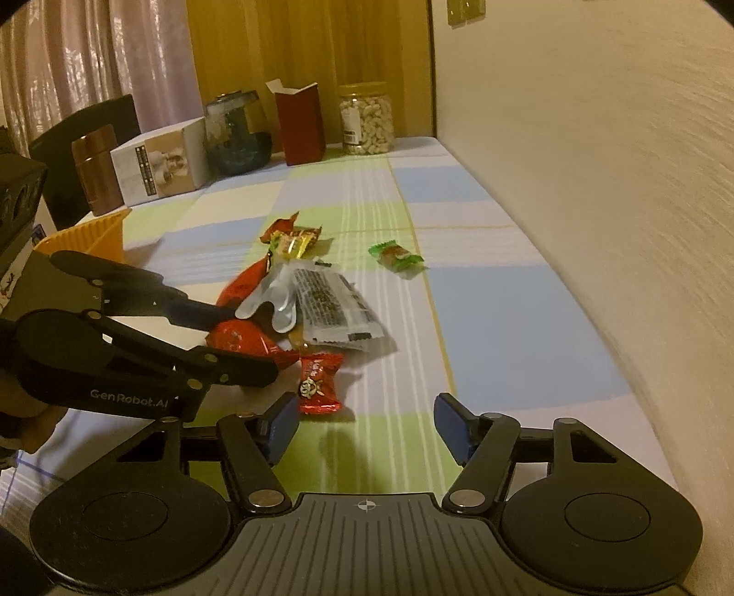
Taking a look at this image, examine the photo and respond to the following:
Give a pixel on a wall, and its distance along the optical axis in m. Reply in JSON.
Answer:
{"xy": [597, 184], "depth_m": 0.198}

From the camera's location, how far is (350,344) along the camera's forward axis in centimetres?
21.8

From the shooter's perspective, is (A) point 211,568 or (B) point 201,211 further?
(B) point 201,211

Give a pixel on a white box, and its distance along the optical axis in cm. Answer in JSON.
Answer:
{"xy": [161, 161], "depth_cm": 52.9}

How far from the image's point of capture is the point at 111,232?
33.3 centimetres

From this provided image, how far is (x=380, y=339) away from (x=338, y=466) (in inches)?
3.79

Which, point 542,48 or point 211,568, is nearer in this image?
point 211,568

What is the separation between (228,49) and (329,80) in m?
0.239

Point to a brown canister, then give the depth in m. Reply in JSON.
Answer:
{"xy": [94, 170], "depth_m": 0.527}

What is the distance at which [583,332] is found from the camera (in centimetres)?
21.9

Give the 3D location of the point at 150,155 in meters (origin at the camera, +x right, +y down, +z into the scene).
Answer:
(-0.418, -0.315, 0.517)

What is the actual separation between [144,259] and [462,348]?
1.328 ft

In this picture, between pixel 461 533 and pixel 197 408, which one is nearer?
pixel 461 533

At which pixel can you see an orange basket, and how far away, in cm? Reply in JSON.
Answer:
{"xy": [92, 234], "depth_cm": 37.4}

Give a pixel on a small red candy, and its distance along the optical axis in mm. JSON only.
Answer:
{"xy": [319, 385], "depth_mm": 191}

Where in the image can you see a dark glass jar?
(236,133)

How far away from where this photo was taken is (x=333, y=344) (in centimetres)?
21.3

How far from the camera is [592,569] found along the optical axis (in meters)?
0.033

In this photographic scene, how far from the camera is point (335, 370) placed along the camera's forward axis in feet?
0.676

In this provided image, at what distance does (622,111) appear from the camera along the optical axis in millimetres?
144

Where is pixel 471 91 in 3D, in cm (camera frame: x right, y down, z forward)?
(16.0, -34.2, 41.8)

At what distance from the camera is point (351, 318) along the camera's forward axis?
0.218 meters

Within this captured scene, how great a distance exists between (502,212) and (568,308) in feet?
0.585
